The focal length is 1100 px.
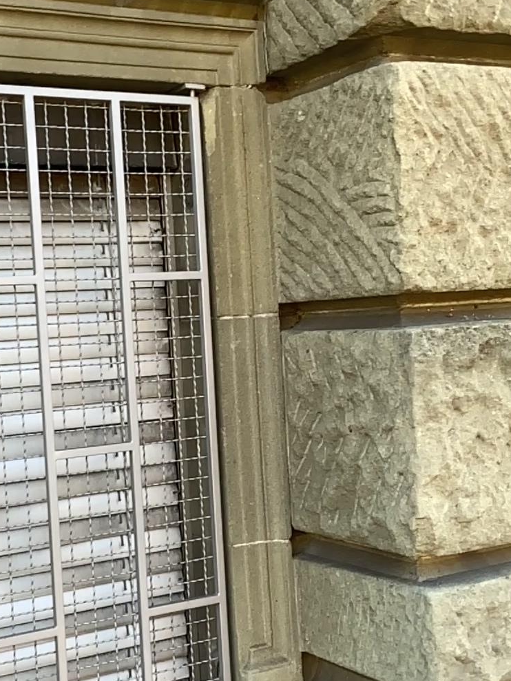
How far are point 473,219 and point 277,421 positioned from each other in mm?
602

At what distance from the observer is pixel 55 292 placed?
2.34m

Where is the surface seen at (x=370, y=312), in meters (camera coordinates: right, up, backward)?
(0.24, 0.06, -2.29)

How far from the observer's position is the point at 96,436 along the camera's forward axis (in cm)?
240

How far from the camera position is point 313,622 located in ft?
7.82

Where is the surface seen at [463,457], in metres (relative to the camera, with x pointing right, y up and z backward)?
(0.40, -0.23, -2.15)

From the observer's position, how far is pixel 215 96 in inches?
93.4

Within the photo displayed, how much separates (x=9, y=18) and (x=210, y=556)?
1246mm

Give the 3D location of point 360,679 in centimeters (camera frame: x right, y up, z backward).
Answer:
(22, -72, -233)

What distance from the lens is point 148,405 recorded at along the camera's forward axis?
241cm

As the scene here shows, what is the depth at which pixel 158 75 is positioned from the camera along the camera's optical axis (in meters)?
2.30

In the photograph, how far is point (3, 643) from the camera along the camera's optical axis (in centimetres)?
229

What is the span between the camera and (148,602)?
243cm

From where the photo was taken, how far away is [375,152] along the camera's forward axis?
215cm
